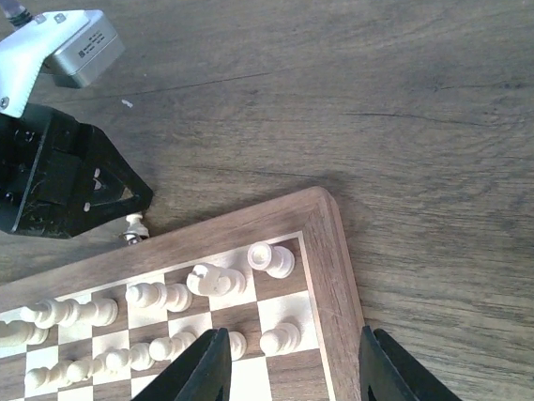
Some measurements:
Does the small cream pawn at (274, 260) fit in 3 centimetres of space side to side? Yes
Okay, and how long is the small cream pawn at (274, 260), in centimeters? 2.6
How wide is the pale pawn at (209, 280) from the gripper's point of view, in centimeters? 1.5
